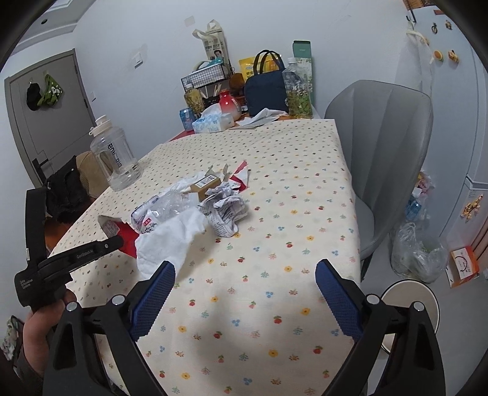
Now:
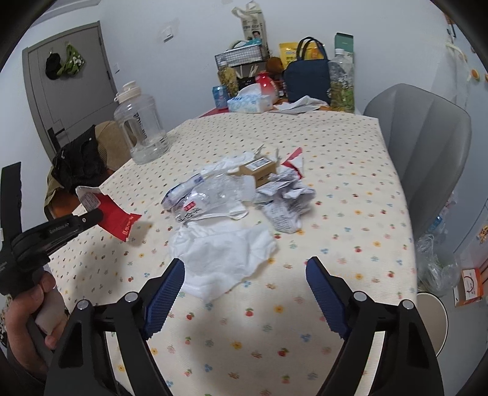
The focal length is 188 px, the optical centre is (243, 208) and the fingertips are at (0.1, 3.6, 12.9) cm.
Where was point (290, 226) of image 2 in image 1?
[226, 231]
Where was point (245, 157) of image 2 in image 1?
[197, 177]
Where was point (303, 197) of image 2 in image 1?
[233, 205]
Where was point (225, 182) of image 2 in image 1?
[174, 200]
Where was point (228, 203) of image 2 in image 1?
[179, 217]
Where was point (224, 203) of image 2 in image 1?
[174, 217]
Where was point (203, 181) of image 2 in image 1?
[157, 201]
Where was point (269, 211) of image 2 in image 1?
[210, 220]
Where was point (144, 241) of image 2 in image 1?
[119, 255]
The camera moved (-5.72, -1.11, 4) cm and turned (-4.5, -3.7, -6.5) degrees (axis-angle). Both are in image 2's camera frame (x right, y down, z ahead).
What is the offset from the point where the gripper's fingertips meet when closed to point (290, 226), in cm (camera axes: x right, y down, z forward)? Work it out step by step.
Match in image 1: (226, 231)
Lens distortion: small
Corrected for the turn = (226, 231) rotated by (4.5, 3.7, 6.5) degrees = (237, 215)
Shift in x = 237 - 290 = -53 px
Pixels from centre = 237 - 243 = -6 px
Depth = (focal length * move right - pixels from centre * move ahead) / shift = (188 * (-5.72) - (-6) * 4) / (-53) = (-1075.36 - (-24)) / (-53) = -1051.36 / (-53) = 19.8 cm
Right of the camera = (x - centre x) * depth / focal length = (290 - 243) * 19.8 / 188 = 5.0 cm
Down from the camera = (y - centre y) * depth / focal length = (226 - 208) * 19.8 / 188 = 1.9 cm
Offset = (right, down, depth) - fingertips = (5.0, 1.9, 19.8) - (0.1, 3.6, 12.9) = (4.9, -1.7, 6.9) cm
Is that point where the fingertips would close? no
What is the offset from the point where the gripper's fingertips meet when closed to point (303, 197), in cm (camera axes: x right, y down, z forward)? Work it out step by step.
Match in image 1: (233, 205)
Lens distortion: small
Corrected for the turn = (233, 205) rotated by (4.5, 3.7, 6.5) degrees = (246, 190)
Shift in x = 246 - 303 = -57 px
Pixels from centre = 246 - 243 = 3 px
Depth = (focal length * move right - pixels from centre * move ahead) / shift = (188 * (-5.72) - 3 * 4) / (-57) = (-1075.36 - 12) / (-57) = -1087.36 / (-57) = 19.1 cm
Right of the camera ≈ 6.3 cm
Down from the camera ≈ -1.2 cm
Offset = (right, down, depth) - fingertips = (6.3, -1.2, 19.1) - (0.1, 3.6, 12.9) = (6.2, -4.8, 6.2) cm
Is that point where the fingertips would close? no
